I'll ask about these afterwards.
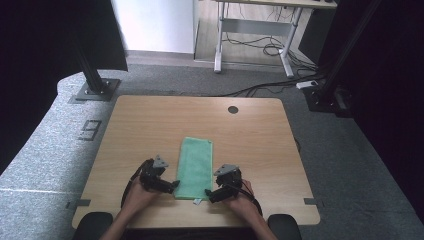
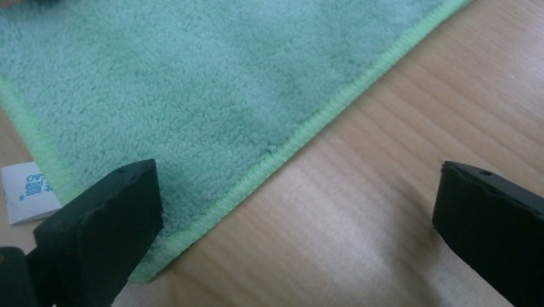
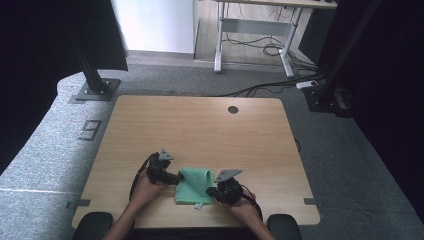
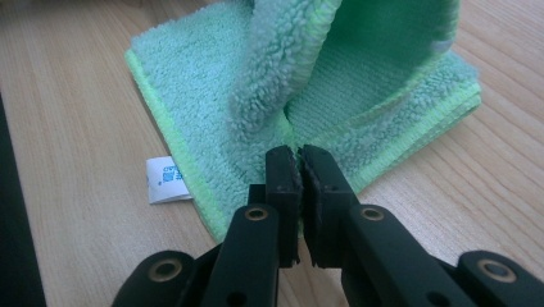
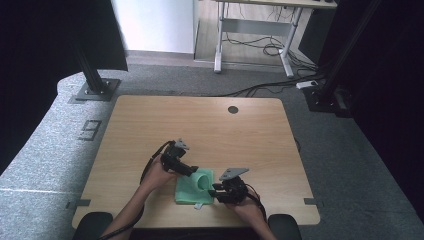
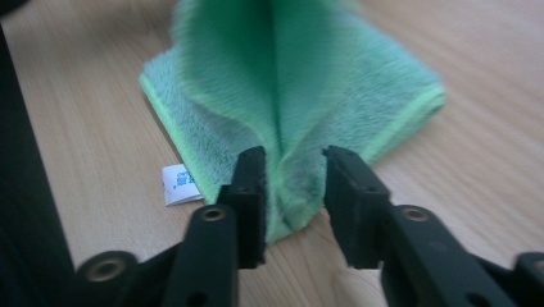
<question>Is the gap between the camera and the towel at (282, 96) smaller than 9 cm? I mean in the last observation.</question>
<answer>No</answer>
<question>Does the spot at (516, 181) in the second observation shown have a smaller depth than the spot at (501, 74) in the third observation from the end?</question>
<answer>Yes</answer>
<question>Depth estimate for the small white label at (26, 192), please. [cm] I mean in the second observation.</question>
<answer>About 10.0 cm</answer>
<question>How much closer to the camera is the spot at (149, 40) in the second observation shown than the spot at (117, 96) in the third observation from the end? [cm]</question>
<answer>3.8 cm</answer>
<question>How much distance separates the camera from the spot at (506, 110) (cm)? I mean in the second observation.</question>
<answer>About 11.8 cm</answer>
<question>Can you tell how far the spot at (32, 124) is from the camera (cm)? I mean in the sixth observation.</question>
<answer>About 19.0 cm</answer>
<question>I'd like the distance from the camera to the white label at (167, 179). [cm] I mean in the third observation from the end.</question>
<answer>About 12.4 cm</answer>
